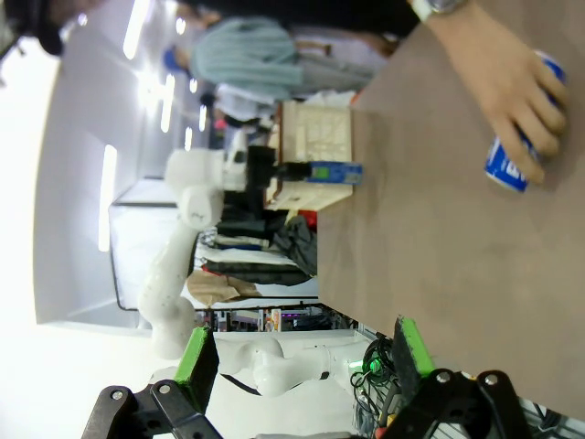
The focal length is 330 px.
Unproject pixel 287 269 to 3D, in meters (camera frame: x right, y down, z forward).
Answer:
(-0.028, 0.243, 1.878)

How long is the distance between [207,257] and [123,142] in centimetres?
219.4

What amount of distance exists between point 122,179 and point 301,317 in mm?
2275

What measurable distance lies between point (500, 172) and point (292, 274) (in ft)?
5.320

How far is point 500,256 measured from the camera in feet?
1.199

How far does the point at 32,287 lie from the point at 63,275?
0.428 m

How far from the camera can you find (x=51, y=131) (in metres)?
2.048

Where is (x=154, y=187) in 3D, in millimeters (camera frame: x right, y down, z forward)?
(-1167, -331, 2650)

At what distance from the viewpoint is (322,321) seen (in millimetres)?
2656

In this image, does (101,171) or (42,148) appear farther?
(101,171)

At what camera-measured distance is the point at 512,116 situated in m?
0.263

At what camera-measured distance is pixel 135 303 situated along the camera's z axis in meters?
2.279

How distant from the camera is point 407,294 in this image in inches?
23.56

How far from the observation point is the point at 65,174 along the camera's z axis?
2.240 meters

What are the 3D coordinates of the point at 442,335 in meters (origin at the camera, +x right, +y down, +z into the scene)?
(0.238, 0.172, 0.475)

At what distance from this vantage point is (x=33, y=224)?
171.7 centimetres

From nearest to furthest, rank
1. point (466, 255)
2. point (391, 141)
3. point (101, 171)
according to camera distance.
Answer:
point (466, 255) < point (391, 141) < point (101, 171)

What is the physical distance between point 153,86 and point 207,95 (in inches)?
30.71

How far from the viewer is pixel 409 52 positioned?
57.1cm

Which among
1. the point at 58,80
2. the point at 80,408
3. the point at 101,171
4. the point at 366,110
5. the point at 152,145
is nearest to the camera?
the point at 366,110

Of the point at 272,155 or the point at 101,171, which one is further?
the point at 101,171

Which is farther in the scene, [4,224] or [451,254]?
[4,224]

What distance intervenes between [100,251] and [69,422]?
60.39 inches
